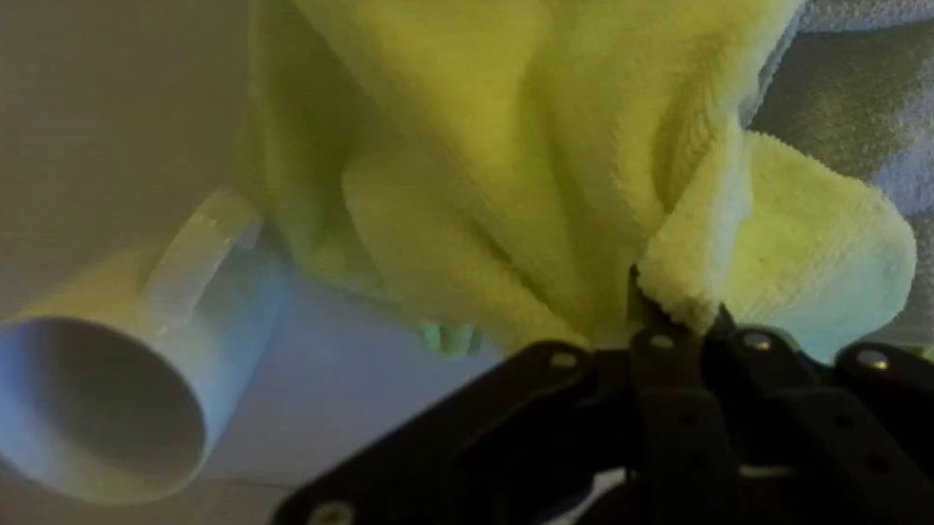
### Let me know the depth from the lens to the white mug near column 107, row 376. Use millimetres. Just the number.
290

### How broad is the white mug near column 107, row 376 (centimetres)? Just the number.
8.0

